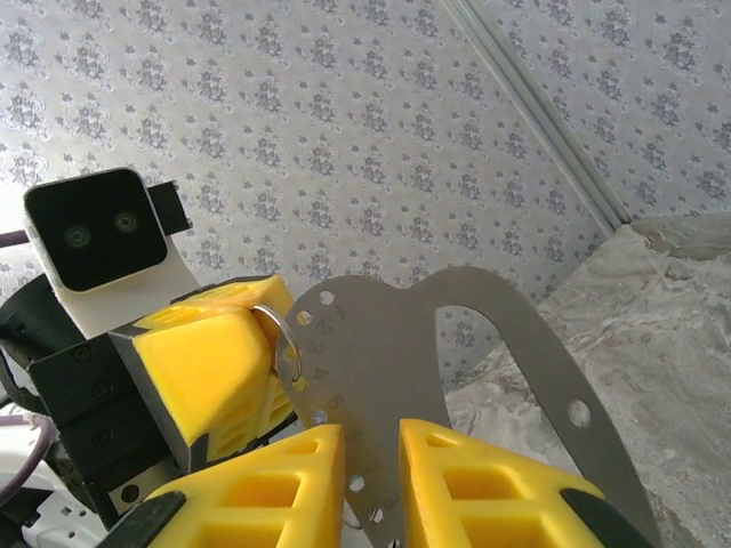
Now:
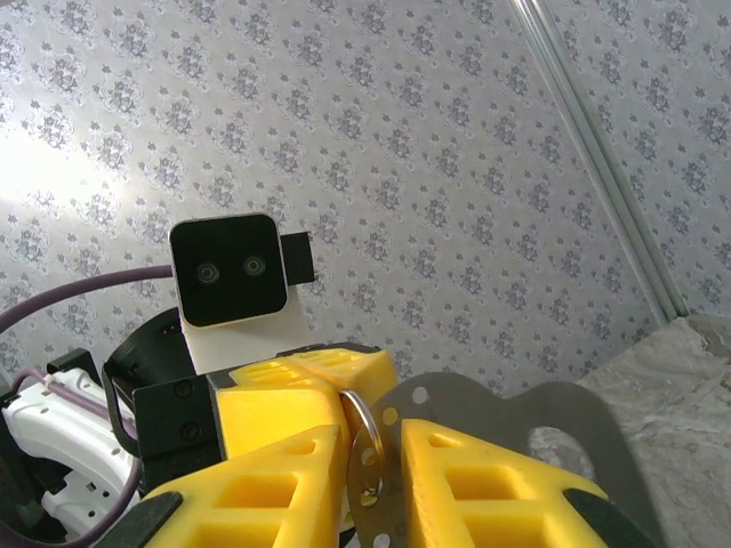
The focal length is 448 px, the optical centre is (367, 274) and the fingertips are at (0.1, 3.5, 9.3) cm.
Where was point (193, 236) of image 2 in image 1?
[53, 201]
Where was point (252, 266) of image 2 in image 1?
[124, 223]
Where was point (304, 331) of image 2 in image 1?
[188, 278]
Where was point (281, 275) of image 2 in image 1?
[156, 227]
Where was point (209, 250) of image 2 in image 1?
[74, 213]
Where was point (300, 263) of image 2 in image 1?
[171, 212]
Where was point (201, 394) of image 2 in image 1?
[104, 353]
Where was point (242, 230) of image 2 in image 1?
[105, 187]
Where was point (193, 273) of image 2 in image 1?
[62, 239]
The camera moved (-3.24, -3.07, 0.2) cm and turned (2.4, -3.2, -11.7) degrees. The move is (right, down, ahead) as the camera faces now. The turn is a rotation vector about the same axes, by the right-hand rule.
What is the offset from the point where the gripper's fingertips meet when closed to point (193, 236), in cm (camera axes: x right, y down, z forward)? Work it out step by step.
Same point in image 1: (53, 201)
Lens distortion: small
Without the rotation = (53, 201) rotated by (-2.4, 3.2, 11.7) degrees = (109, 165)
Shift in x = 109 − 193 = -84 px
Pixels from centre = 109 − 367 = -258 px
Depth = (focal length × move right − pixels from centre × move ahead) ÷ shift = (448 × (-3.24) − (-258) × 0.2) ÷ (-84) = (-1451.52 − (-51.6)) ÷ (-84) = -1399.92 ÷ (-84) = 16.7 cm
Right of the camera = (x − centre x) × depth ÷ focal length = (193 − 367) × 16.7 ÷ 448 = -6.5 cm
Down from the camera = (y − centre y) × depth ÷ focal length = (236 − 274) × 16.7 ÷ 448 = -1.4 cm
From the fingertips = (right, down, depth) − fingertips = (-6.5, -1.4, 16.7) − (0.1, 3.5, 9.3) = (-6.6, -4.9, 7.4) cm
Between the fingers? no
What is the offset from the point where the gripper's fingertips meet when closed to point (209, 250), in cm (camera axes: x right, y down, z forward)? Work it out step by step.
Same point in image 1: (74, 213)
Lens distortion: small
Without the rotation = (74, 213) rotated by (-2.4, 3.2, 11.7) degrees = (126, 180)
Shift in x = 126 − 209 = -83 px
Pixels from centre = 126 − 367 = -241 px
Depth = (focal length × move right − pixels from centre × move ahead) ÷ shift = (448 × (-3.24) − (-241) × 0.2) ÷ (-83) = (-1451.52 − (-48.2)) ÷ (-83) = -1403.32 ÷ (-83) = 16.9 cm
Right of the camera = (x − centre x) × depth ÷ focal length = (209 − 367) × 16.9 ÷ 448 = -6.0 cm
Down from the camera = (y − centre y) × depth ÷ focal length = (250 − 274) × 16.9 ÷ 448 = -0.9 cm
From the fingertips = (right, down, depth) − fingertips = (-6.0, -0.9, 16.9) − (0.1, 3.5, 9.3) = (-6.1, -4.4, 7.6) cm
Between the fingers? no
